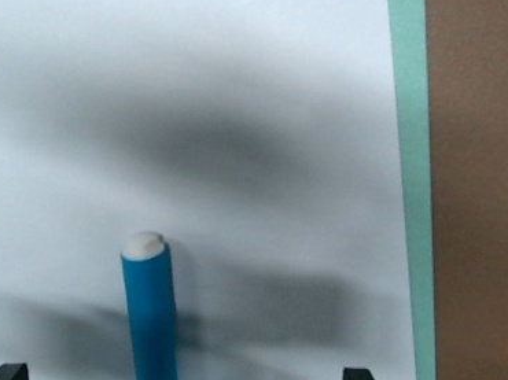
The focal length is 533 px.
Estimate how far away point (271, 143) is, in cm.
18.6
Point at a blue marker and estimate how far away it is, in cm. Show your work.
Location: (156, 361)
Edges: (137, 376), (178, 372)
Size in pixels = √((178 - 137)² + (376 - 372)²) = 41 px
Actual size ≈ 1.5 cm
Distance = focal length · actual size / size in pixels = 533 · 1.5 / 41 = 19.5 cm
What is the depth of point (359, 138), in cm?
18.5
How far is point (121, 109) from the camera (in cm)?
18.5
